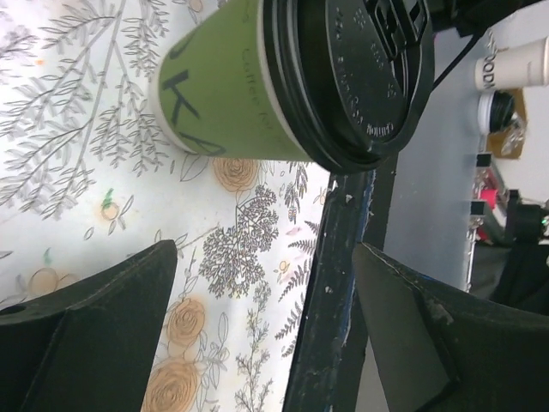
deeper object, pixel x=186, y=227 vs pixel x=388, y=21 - Pixel x=186, y=227
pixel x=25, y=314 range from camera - 6.9 cm
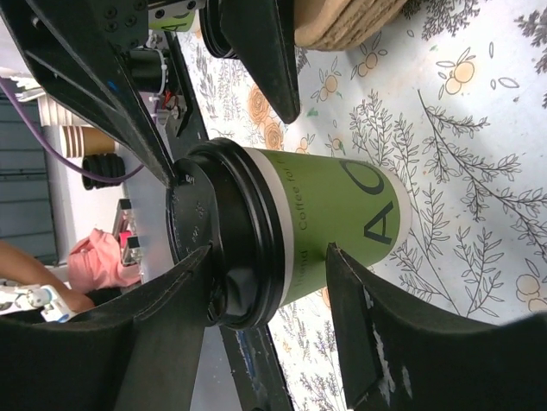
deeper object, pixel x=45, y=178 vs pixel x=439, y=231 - Pixel x=45, y=178
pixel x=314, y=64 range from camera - 25.5 cm
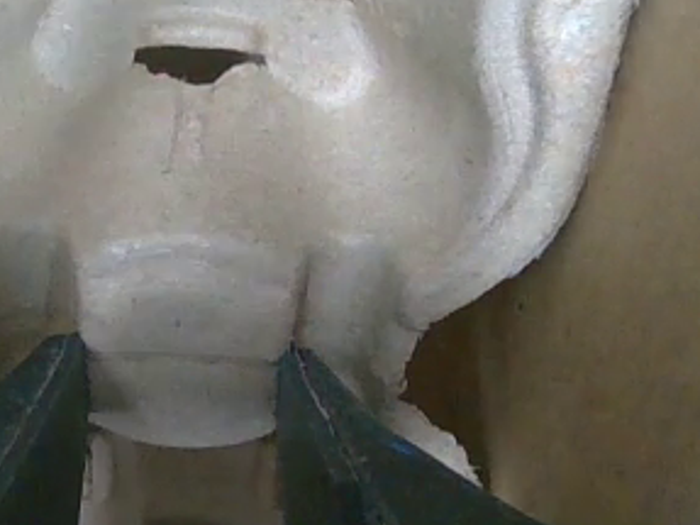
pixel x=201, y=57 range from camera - 14.6 cm
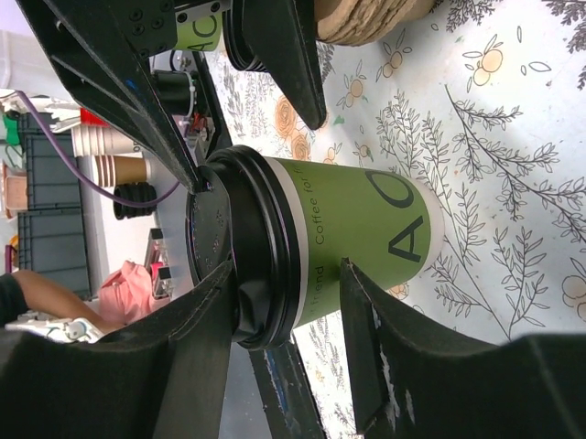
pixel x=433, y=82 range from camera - 19.2 cm
